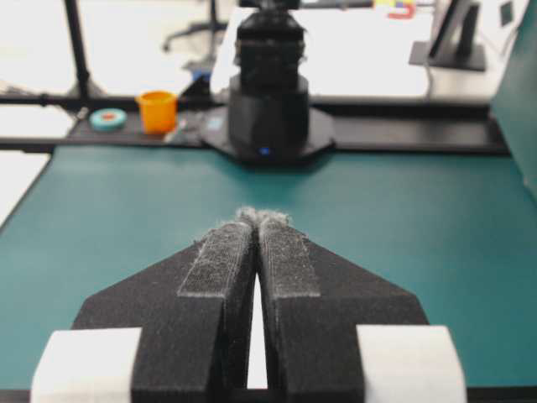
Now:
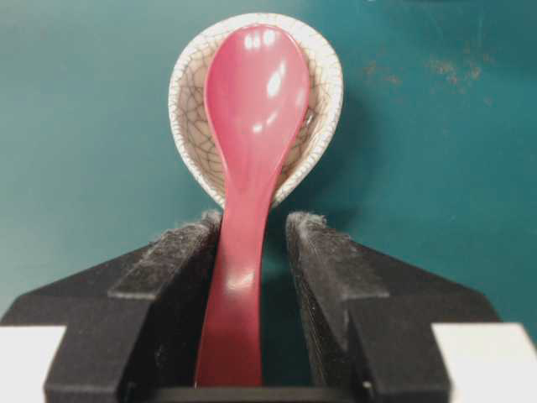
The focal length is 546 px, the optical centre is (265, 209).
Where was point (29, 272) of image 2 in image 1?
out of view
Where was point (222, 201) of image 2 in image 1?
out of view
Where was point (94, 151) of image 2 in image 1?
out of view
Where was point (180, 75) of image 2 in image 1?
out of view
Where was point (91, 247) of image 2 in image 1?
out of view
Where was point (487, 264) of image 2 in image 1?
out of view
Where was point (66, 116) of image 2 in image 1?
out of view
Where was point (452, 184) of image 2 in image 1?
out of view
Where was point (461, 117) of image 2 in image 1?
out of view
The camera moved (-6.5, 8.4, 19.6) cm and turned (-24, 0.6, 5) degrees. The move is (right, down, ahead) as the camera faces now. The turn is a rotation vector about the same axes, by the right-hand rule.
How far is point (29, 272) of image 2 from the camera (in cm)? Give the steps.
In image 1: out of view, so can't triangulate
Estimated depth ≈ 19.3 cm
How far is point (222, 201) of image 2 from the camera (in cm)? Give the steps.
In image 1: out of view, so can't triangulate
Estimated depth ≈ 18.2 cm
